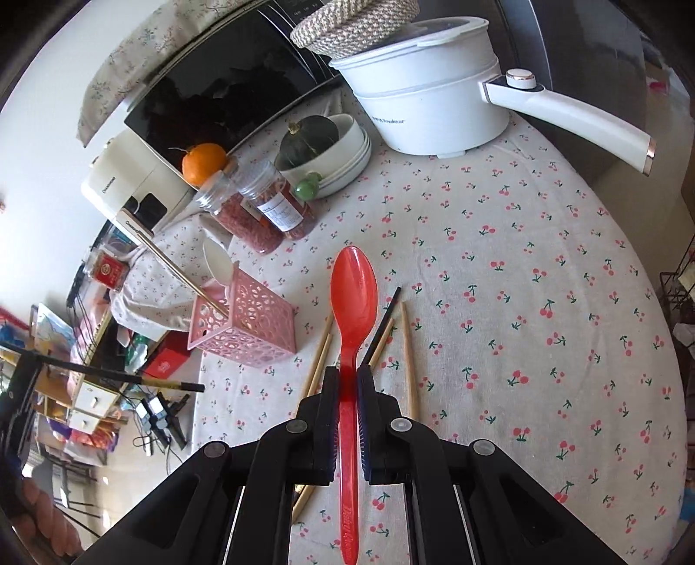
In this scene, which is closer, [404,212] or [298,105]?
[404,212]

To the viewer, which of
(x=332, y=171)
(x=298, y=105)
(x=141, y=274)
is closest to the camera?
(x=332, y=171)

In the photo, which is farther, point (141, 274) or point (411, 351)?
point (141, 274)

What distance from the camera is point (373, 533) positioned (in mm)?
165

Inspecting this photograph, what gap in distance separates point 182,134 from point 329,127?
304 mm

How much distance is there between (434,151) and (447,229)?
0.13 metres

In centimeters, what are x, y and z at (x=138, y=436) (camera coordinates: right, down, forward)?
(-106.4, 65.8, 91.5)

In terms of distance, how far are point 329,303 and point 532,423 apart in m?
0.24

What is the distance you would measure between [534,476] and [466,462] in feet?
0.48

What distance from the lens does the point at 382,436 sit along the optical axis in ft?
0.25

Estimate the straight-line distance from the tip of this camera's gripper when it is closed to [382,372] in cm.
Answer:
11.3

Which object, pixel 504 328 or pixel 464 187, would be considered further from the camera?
pixel 464 187

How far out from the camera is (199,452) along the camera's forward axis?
0.200 ft

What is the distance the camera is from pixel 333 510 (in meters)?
0.19

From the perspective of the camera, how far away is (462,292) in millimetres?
232

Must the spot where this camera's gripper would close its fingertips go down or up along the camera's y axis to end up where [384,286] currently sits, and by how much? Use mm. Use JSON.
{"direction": "up", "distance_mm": 56}

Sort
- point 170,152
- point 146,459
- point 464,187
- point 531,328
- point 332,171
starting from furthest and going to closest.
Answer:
1. point 146,459
2. point 170,152
3. point 332,171
4. point 464,187
5. point 531,328

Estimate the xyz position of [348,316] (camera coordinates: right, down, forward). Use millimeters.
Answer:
(-1, 5, 127)

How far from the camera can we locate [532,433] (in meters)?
0.15

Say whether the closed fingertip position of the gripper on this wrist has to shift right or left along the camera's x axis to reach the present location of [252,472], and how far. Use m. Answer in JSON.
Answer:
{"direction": "left", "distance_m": 0.026}

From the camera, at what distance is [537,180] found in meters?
0.23

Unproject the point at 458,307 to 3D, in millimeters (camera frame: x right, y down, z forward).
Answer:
(99, 2, 228)

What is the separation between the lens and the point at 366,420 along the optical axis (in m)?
0.08

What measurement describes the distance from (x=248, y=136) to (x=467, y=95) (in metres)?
0.42

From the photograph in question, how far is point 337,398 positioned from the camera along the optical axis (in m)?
0.10

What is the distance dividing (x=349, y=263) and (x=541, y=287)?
18.2cm

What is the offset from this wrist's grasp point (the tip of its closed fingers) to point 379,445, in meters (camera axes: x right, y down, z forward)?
(0.008, 0.006, -0.056)
